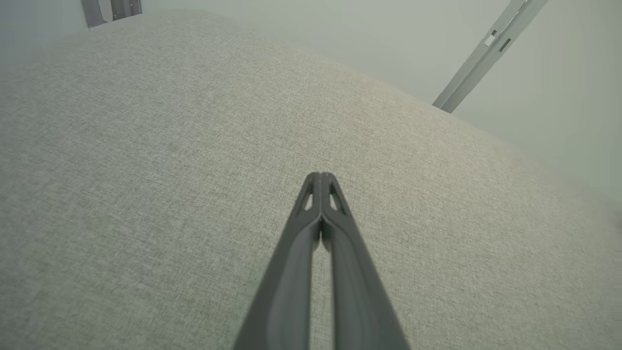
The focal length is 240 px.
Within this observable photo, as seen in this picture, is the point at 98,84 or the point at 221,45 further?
the point at 221,45

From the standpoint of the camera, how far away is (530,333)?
17.3 cm

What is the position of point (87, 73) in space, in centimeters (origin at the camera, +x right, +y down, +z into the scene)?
(-20.3, -8.4, 20.3)

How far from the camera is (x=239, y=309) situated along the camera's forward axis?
0.429 feet

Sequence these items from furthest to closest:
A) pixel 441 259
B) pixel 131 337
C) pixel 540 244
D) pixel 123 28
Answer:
pixel 123 28
pixel 540 244
pixel 441 259
pixel 131 337

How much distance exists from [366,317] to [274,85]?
263mm

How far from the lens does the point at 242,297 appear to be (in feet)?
0.44

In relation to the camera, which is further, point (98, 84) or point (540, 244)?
point (540, 244)

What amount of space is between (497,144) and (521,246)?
0.752 feet

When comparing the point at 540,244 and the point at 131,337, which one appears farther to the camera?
the point at 540,244

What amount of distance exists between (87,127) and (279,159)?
14.3 centimetres

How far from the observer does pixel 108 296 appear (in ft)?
0.38

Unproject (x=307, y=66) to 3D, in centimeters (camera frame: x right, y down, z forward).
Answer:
(-0.5, -14.5, 34.5)

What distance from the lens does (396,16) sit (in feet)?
1.97

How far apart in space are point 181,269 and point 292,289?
105 mm

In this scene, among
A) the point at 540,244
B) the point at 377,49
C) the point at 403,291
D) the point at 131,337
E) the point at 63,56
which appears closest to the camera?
the point at 131,337

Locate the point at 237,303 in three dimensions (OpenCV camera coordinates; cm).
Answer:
(-4.2, 7.8, 13.2)

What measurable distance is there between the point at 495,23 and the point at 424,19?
17.0 cm

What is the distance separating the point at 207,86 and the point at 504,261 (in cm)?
32.8

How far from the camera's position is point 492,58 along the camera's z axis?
2.012 feet

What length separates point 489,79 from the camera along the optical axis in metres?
0.65

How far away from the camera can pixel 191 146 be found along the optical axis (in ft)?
0.60

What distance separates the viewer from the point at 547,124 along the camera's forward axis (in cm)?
68.4
